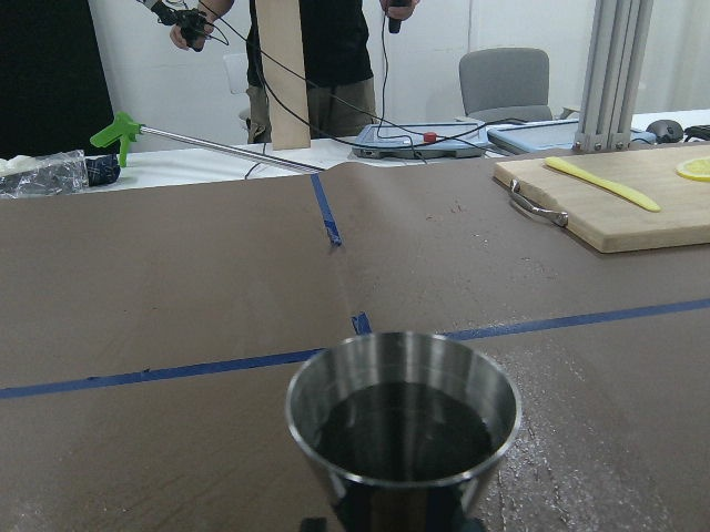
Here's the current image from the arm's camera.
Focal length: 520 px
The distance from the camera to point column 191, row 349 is 33.1 cm.
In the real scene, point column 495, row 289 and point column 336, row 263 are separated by 13.2 cm, point to point.
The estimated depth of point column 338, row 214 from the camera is 53.6 cm.
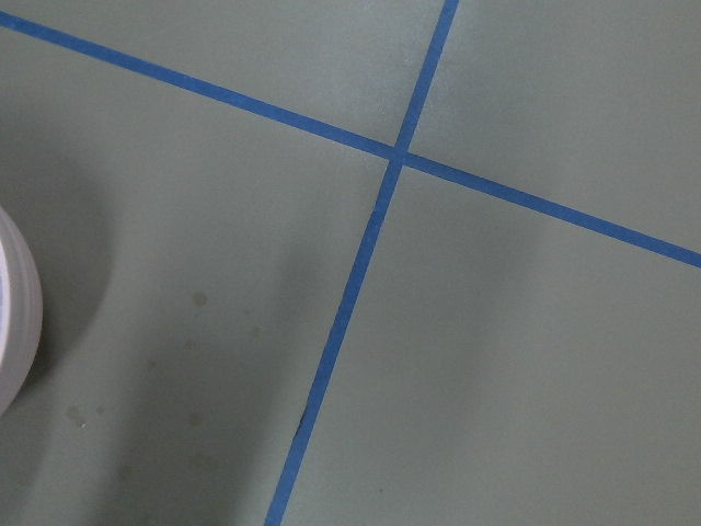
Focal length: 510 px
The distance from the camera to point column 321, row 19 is 37.2 cm.
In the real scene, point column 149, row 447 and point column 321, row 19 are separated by 32.1 cm, point to point.
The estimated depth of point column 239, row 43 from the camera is 36.6 cm.
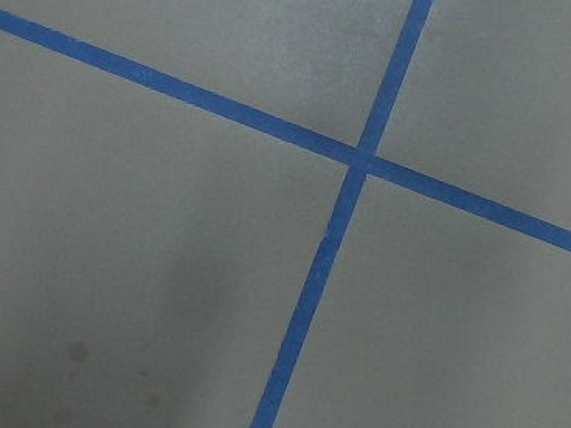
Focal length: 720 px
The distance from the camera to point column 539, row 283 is 36.9 cm.
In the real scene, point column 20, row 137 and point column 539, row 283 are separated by 27.2 cm, point to point.
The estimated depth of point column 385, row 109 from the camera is 37.8 cm.
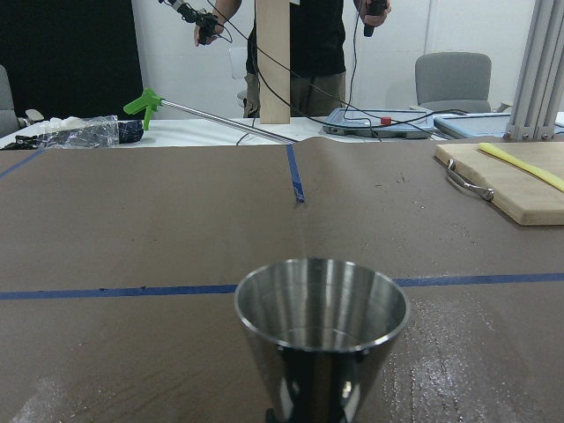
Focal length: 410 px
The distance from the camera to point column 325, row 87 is 158.9 cm.
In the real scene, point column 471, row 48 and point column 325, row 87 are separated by 144.1 cm, point to point.
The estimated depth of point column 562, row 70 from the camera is 62.0 cm.
